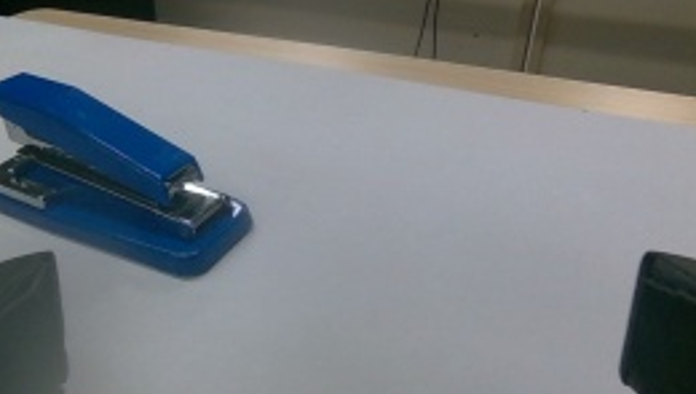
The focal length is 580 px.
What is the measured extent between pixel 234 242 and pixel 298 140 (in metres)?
0.101

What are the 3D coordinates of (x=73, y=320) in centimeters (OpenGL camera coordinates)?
(-10.6, -4.8, -21.3)

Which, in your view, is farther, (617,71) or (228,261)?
(617,71)

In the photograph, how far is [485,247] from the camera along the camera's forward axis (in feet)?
0.847

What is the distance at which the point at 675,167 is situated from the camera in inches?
12.44

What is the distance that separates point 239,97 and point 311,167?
10.4 centimetres

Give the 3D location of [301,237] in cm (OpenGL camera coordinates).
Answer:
(-2.2, -1.8, -26.1)

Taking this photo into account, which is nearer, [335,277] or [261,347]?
[261,347]

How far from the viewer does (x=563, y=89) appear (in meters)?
0.459

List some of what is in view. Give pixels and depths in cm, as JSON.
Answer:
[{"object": "stapler", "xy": [113, 172], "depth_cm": 24.3}]

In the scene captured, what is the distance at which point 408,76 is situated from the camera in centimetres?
48.0

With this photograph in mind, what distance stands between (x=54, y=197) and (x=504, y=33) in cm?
136.7

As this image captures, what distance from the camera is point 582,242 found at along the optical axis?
262 mm

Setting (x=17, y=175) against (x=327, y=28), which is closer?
(x=17, y=175)

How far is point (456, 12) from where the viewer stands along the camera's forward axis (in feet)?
4.811

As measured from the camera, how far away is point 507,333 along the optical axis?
0.708ft

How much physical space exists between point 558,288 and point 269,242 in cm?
12.0

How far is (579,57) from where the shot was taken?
144.8 cm
